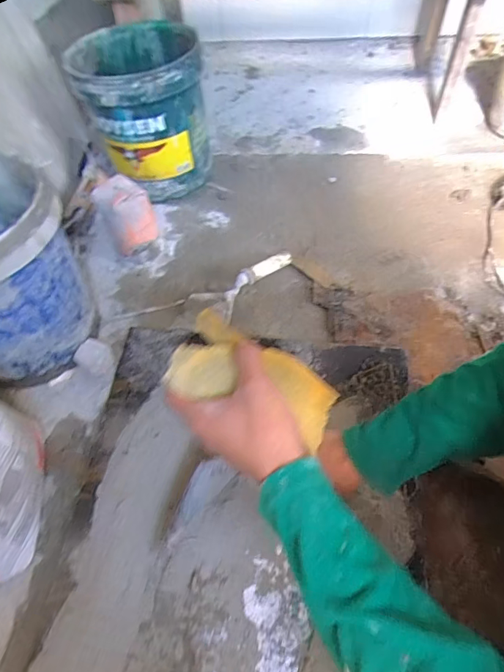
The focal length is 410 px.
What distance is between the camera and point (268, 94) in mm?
1386

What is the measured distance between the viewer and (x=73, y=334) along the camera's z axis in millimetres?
747

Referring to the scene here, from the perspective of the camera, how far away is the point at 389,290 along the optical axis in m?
0.884

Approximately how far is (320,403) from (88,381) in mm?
569

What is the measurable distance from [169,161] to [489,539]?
96.5cm

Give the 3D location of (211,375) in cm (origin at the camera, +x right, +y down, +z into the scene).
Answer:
(-3.4, 3.3, 33.7)

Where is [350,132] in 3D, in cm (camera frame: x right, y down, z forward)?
(31.8, -65.9, 131.3)

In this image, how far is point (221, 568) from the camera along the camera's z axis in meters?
0.561

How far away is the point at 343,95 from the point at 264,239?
0.793m

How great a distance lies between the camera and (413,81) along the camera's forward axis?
61.51 inches

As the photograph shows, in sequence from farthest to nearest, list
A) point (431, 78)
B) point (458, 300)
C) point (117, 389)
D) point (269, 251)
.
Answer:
point (431, 78) > point (269, 251) > point (458, 300) > point (117, 389)

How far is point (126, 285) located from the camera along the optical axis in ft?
3.018

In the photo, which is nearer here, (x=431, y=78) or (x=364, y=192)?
(x=364, y=192)

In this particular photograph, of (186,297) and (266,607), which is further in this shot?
(186,297)

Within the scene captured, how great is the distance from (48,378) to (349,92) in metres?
1.366

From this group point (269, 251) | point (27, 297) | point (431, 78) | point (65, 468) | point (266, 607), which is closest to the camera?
point (266, 607)

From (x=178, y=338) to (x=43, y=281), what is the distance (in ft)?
0.886

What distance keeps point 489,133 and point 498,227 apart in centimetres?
43.6

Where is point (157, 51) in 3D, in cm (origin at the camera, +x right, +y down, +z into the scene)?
(-21.9, -66.0, 94.0)

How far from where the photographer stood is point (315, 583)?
0.800 feet

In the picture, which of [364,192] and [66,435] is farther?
[364,192]

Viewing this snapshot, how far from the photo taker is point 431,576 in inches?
22.12

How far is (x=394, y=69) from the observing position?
5.143ft
